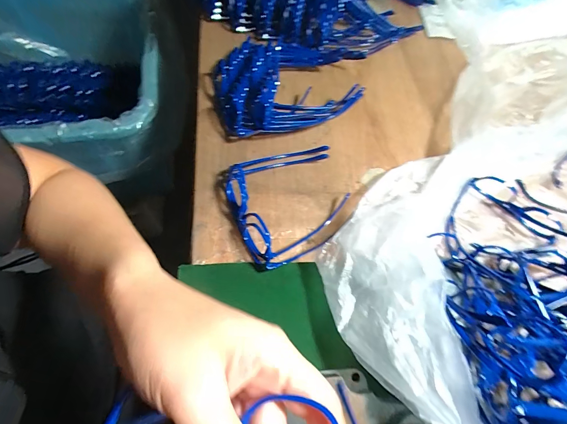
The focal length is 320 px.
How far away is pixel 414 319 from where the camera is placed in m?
0.29

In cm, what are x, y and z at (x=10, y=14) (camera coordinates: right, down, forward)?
(-65.0, -47.1, 76.4)

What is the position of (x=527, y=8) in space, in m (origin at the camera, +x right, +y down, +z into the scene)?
(0.428, -0.358, 0.556)

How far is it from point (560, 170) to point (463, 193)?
17.5 centimetres

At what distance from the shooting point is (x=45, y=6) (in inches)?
30.16

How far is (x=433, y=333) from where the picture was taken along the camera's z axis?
28.3 centimetres

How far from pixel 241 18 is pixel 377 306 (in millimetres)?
448

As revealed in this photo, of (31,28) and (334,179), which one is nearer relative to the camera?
(334,179)

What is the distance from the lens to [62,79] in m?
0.83

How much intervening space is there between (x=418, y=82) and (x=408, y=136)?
102 mm

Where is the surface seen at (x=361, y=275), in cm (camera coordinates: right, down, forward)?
(8.1, 6.6, 33.1)

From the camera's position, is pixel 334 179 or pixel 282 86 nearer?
pixel 334 179

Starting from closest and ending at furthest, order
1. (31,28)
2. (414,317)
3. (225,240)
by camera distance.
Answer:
(414,317), (225,240), (31,28)

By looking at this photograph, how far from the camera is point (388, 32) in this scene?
50.5 cm

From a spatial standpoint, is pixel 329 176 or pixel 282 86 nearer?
pixel 329 176

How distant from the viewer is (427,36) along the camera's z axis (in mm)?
533

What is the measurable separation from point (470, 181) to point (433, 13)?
344 mm

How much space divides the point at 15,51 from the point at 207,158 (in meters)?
0.77

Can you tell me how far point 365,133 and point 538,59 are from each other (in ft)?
1.11

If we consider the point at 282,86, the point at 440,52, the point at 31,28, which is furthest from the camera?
the point at 31,28

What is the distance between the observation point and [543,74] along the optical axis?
50.7 centimetres

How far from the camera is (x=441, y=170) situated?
41.5cm

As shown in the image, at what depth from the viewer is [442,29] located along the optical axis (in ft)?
1.87
